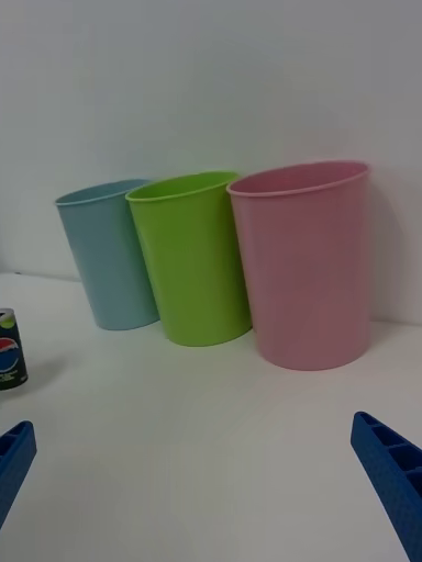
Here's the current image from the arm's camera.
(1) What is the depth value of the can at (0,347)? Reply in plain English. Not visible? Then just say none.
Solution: The distance between the camera and the can at (0,347) comes out to 0.540 m.
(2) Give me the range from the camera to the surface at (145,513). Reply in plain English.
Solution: The distance between the lens and the surface at (145,513) is 0.350 m.
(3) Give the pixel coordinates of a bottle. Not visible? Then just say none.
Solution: none
